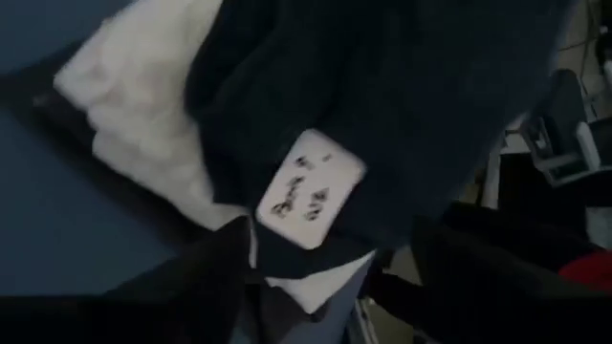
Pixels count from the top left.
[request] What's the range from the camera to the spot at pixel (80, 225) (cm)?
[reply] Maybe 19.7 cm.
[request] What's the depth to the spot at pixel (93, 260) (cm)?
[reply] Depth: 20.1 cm.
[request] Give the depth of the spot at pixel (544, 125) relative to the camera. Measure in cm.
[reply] The spot at pixel (544, 125) sits about 176.9 cm away.
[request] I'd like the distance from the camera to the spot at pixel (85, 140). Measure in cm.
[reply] Estimated at 19.8 cm.
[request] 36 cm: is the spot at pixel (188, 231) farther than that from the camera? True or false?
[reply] False
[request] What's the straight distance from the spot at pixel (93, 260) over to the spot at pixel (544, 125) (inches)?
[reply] approx 86.6 in
